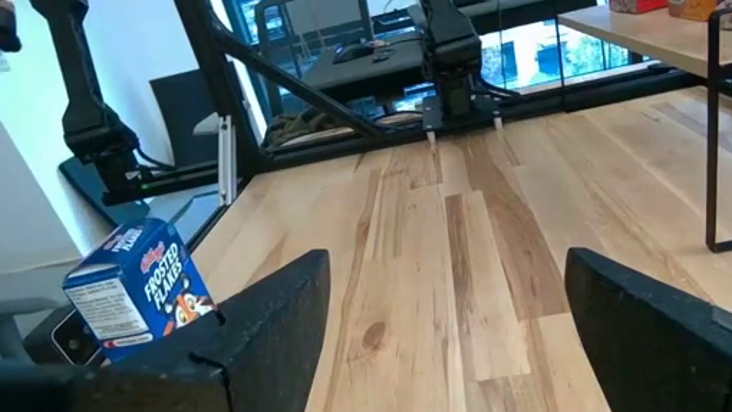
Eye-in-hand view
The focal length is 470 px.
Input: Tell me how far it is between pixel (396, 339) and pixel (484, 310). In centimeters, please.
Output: 7 cm
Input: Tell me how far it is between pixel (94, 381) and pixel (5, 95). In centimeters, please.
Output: 329 cm
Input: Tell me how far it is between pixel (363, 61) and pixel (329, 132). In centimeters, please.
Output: 44 cm
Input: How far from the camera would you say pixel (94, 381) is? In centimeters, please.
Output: 4 cm
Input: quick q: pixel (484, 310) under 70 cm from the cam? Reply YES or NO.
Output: YES
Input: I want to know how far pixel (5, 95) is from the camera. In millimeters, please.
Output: 2654 mm
